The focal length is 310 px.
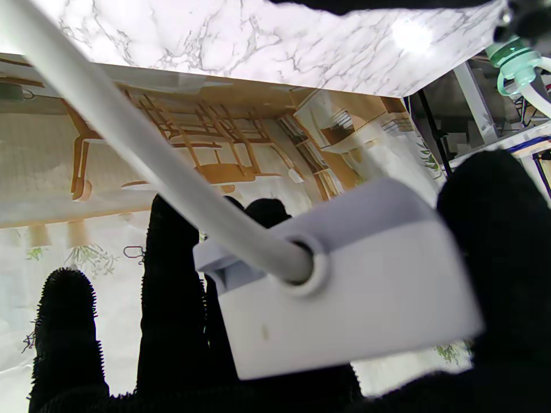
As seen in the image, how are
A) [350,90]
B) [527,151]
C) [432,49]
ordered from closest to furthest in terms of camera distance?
[432,49], [350,90], [527,151]

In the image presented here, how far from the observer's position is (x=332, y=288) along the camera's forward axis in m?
0.063

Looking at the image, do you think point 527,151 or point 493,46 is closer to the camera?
point 493,46

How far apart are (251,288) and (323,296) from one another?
0.016 m

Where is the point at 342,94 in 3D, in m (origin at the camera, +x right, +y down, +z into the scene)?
(0.254, -0.432, 1.249)

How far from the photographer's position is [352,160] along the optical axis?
3.894 feet

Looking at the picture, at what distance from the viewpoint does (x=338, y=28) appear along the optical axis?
499 millimetres

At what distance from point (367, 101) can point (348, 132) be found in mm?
152

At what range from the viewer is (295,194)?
860 millimetres

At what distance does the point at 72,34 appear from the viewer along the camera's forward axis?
13.80 inches

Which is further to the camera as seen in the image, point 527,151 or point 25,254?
point 527,151

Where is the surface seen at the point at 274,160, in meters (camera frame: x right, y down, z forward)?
(-0.005, -0.129, 0.895)

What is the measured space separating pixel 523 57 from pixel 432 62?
16.8 centimetres

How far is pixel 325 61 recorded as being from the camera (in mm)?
576

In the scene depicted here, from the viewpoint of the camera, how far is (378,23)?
0.517 m

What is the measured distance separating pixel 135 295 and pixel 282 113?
80.2cm

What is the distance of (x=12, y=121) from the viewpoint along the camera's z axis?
54.9 cm
